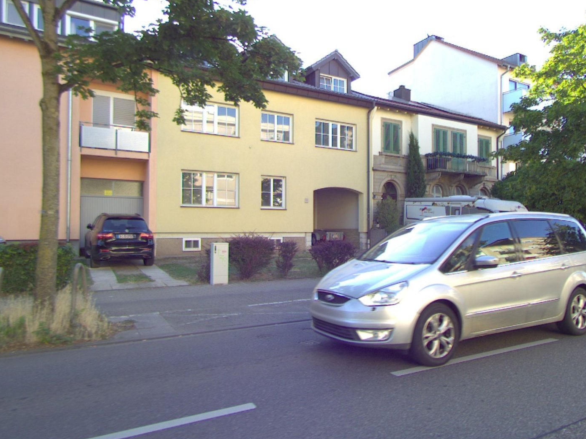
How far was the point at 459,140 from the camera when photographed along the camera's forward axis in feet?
82.7

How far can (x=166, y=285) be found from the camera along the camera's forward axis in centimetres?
991

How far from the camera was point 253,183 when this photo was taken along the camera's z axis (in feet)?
63.2

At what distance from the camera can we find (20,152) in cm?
1511

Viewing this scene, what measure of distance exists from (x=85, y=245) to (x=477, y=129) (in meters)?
23.7

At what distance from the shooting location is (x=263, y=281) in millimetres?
10733

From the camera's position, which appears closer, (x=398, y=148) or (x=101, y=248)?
(x=101, y=248)

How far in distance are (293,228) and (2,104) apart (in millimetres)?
12253

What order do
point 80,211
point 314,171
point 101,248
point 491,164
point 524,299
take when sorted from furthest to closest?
point 491,164, point 314,171, point 80,211, point 101,248, point 524,299

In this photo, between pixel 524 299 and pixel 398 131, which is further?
pixel 398 131

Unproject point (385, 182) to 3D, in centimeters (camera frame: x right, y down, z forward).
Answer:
(558, -212, 2465)

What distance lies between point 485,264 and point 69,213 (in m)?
15.2

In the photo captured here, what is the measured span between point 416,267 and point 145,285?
702 centimetres

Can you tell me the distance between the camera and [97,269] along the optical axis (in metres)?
12.3

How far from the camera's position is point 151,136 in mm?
17209

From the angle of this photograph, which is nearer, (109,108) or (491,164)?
(109,108)

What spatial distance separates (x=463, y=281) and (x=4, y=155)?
52.3 ft

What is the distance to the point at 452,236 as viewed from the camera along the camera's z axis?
693cm

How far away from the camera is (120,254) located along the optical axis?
13.0 m

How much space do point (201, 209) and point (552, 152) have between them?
1329 centimetres

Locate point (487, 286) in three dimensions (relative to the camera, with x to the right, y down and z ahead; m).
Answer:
(2.35, 0.77, 4.92)

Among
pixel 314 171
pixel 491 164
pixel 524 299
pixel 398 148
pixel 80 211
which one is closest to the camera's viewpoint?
pixel 524 299

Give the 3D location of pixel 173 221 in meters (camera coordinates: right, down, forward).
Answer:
(-4.98, 0.07, 17.54)
